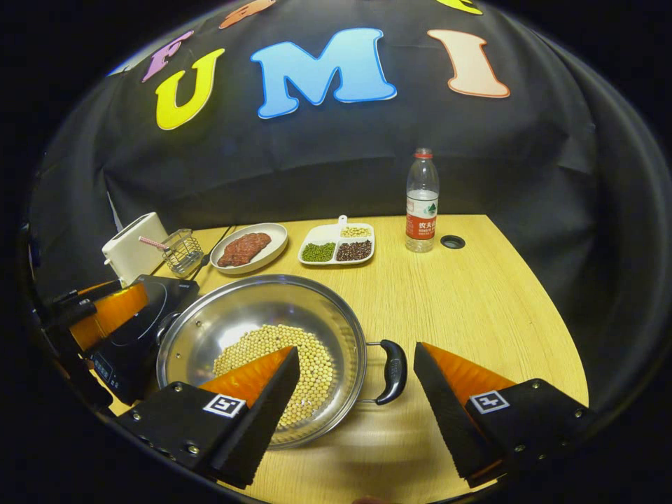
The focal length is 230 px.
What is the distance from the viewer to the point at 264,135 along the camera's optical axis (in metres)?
0.494

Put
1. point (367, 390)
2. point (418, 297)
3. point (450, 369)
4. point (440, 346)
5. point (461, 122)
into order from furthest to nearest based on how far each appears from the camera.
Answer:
point (461, 122) > point (418, 297) > point (440, 346) > point (367, 390) > point (450, 369)

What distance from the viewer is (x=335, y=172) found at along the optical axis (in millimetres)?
530

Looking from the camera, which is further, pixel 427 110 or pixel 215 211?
pixel 215 211

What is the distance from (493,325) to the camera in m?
0.254

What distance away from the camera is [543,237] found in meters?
0.480

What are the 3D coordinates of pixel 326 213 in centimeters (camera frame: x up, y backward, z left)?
(11.8, -60.9, 2.7)

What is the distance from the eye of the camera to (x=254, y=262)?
44.2 cm

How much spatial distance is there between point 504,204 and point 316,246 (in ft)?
1.684

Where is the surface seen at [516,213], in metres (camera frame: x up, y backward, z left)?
(0.127, -0.475, -0.501)

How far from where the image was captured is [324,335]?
0.884 ft

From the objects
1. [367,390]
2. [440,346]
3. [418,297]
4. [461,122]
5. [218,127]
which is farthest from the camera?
[218,127]

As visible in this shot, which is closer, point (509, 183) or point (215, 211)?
point (509, 183)

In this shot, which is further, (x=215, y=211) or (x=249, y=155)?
(x=215, y=211)

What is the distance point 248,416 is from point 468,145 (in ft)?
2.005

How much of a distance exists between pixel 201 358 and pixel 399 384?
27.0 centimetres

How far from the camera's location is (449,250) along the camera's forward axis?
421mm

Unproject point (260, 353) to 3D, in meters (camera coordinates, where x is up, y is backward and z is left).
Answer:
(-0.158, -0.271, 0.107)

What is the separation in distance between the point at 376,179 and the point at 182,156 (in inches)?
24.89

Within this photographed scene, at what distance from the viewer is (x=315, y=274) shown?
0.430 meters

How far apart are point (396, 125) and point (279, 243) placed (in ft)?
1.390

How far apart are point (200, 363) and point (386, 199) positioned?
0.556 metres

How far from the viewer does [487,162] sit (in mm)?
421
